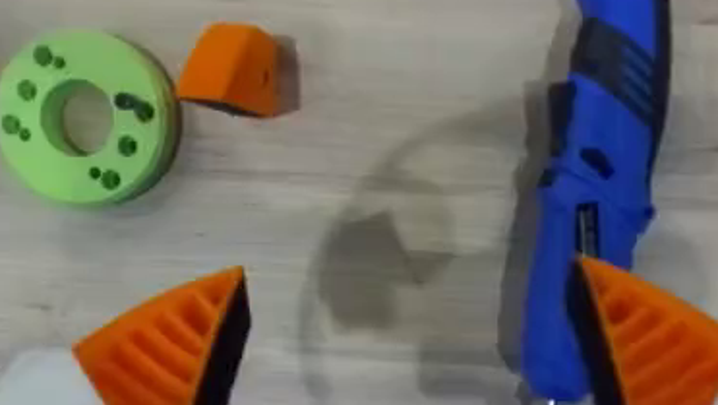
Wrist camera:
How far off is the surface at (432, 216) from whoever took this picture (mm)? 364 mm
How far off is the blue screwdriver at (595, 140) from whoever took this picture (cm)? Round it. 32 cm
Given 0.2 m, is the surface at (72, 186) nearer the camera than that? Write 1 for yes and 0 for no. 0
